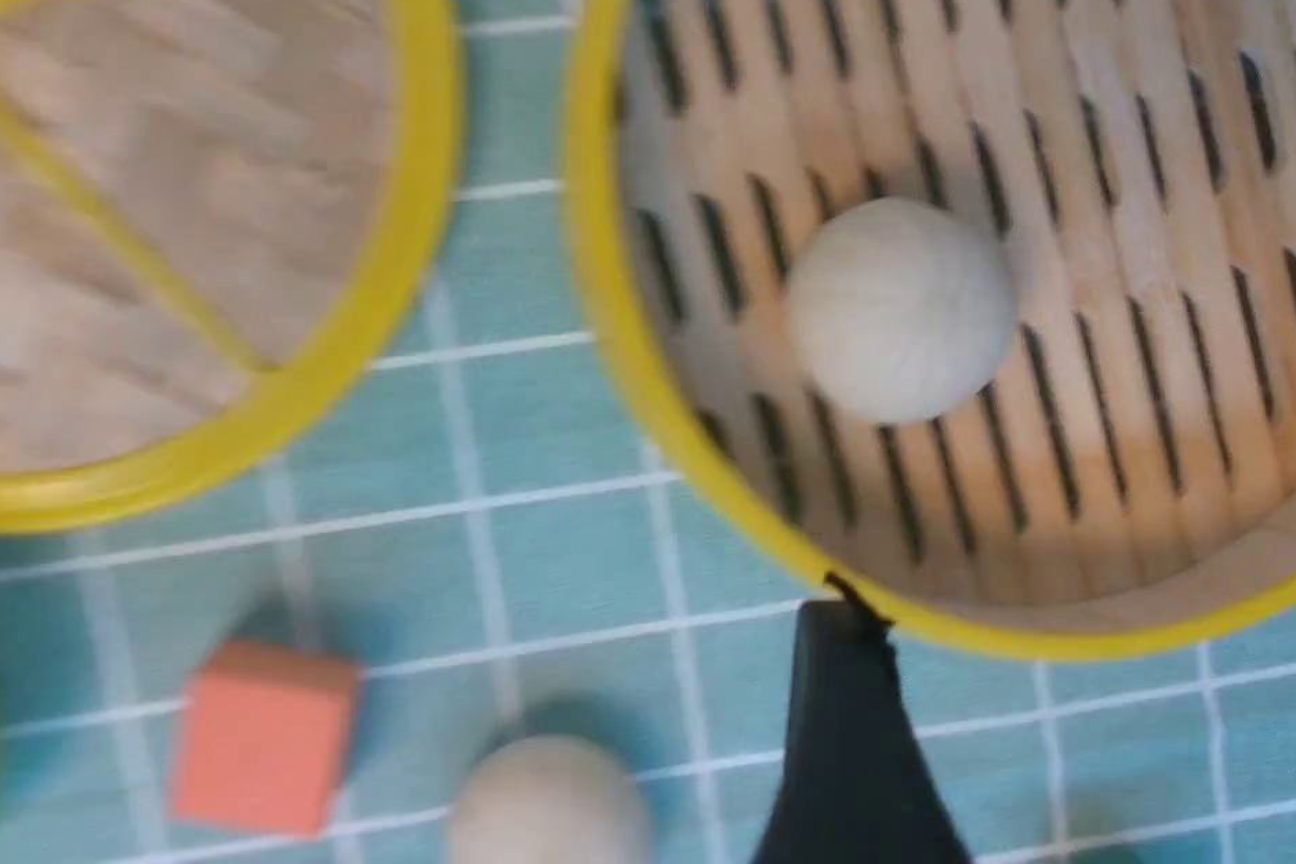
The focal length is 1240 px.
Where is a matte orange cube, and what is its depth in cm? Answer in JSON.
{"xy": [267, 696], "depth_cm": 28.0}
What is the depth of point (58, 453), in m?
0.281
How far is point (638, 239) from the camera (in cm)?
28.0
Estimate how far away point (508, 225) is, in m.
0.309
